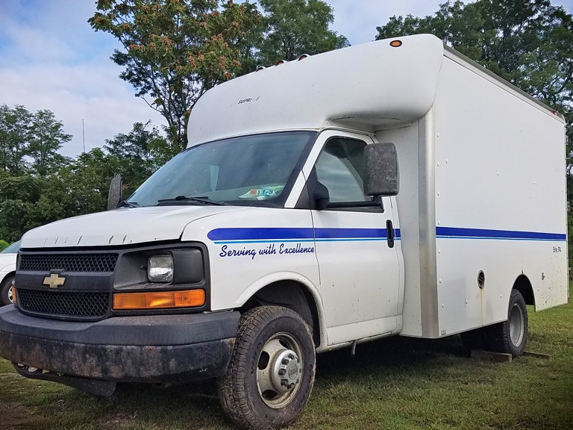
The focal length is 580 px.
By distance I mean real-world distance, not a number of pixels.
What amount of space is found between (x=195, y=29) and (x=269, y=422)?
15271mm

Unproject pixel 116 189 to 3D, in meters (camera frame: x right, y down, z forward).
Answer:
(-1.67, -0.24, 5.66)

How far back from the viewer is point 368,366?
600cm

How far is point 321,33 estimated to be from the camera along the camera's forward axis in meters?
23.2

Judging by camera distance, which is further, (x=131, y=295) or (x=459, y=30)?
(x=459, y=30)

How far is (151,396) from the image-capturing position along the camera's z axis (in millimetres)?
4790

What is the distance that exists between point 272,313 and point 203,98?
3.05m

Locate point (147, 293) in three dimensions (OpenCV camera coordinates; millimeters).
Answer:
(-842, 476, 3499)

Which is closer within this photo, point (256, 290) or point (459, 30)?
point (256, 290)

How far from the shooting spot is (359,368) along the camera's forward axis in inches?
232

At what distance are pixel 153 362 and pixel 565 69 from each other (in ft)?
102

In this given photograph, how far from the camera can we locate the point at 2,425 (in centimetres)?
419

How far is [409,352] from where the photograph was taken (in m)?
6.82

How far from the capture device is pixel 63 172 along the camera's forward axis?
28.3 m

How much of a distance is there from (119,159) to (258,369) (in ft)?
76.4

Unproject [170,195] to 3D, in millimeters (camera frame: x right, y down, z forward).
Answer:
(-963, -158, 4802)

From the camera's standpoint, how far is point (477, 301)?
5.79 meters

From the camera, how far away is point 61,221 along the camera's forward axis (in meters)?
4.41

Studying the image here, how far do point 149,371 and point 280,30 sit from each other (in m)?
20.8

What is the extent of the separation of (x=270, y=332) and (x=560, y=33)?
2924 centimetres

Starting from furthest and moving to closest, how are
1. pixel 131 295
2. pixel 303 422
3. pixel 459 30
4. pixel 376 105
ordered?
pixel 459 30 → pixel 376 105 → pixel 303 422 → pixel 131 295

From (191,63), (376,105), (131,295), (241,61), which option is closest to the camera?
(131,295)

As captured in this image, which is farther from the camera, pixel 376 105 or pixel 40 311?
pixel 376 105
